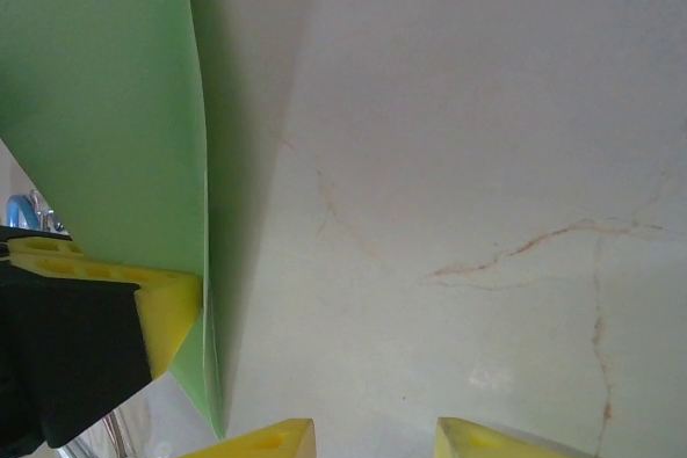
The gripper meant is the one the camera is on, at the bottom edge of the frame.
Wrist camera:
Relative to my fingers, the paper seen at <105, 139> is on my left.
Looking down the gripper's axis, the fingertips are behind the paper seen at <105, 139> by 8.7 cm.
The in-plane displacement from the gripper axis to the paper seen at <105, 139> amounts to 9.1 cm to the left and 4.6 cm up.
